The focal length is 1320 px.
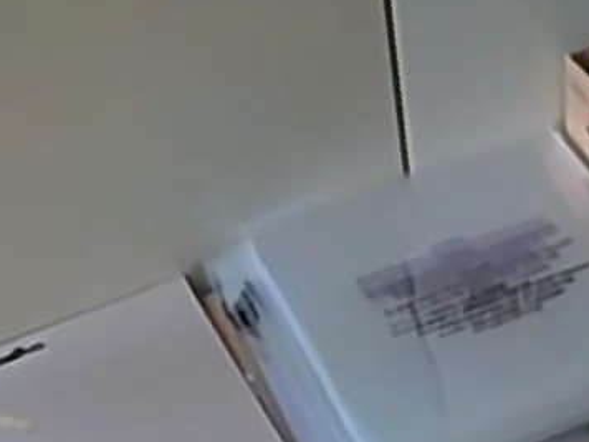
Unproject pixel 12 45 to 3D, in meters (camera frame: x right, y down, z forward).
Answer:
(-0.150, -0.094, 0.727)

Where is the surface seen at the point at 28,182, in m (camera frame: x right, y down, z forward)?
(-0.146, -0.021, 0.754)

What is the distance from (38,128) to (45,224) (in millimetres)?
55

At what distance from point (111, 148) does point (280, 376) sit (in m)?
0.169

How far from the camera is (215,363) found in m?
0.713

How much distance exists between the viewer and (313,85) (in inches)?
29.76

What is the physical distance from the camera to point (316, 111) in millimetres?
761

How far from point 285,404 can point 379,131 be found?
184 millimetres

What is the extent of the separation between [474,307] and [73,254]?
231 millimetres

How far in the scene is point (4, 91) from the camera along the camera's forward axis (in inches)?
28.93

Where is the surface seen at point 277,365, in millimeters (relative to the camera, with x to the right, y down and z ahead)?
(-9, 75, 697)

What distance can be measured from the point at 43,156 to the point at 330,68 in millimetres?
166

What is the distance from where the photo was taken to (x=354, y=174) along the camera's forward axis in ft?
2.571

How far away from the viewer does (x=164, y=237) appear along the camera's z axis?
775 mm

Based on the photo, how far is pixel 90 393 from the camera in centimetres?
70.9

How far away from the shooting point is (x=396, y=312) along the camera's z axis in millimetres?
706

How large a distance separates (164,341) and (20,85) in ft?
0.523

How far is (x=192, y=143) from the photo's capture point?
763mm
